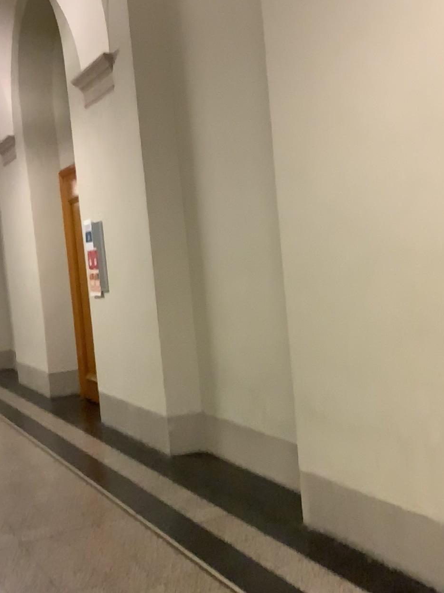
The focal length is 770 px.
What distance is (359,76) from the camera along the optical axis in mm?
3222

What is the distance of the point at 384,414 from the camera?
10.9 ft

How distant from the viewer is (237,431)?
4963 mm

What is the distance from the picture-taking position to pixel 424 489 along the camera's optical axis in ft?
10.3

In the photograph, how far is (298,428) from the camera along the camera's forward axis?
4.01 meters

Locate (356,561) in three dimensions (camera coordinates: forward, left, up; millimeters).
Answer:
(3460, -612, -1206)

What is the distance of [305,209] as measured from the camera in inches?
146

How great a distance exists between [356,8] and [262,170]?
59.5 inches

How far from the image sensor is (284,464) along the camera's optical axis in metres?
4.67

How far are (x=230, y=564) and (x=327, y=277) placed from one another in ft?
4.64

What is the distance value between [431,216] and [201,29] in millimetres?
2606

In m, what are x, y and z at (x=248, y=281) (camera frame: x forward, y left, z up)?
(4.77, -0.17, 0.10)

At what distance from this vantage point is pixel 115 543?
3977mm

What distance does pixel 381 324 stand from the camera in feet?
10.7

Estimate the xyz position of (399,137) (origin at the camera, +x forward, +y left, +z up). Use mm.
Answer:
(3040, -711, 637)
